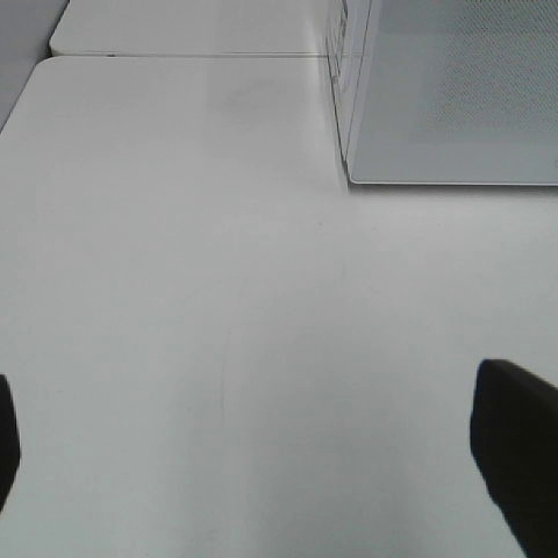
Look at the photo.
Calculate the end-effector-frame translation, excluding approach, that aligns the gripper with the microwave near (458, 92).
A) right: 178 mm, then down: 30 mm B) left: 178 mm, then down: 30 mm C) left: 178 mm, then up: 30 mm D) right: 178 mm, then up: 30 mm
Answer: D) right: 178 mm, then up: 30 mm
Compute the distance along the gripper's forward axis from the finger tips to the microwave.
A) 236 mm B) 98 mm C) 152 mm D) 365 mm
Answer: D) 365 mm
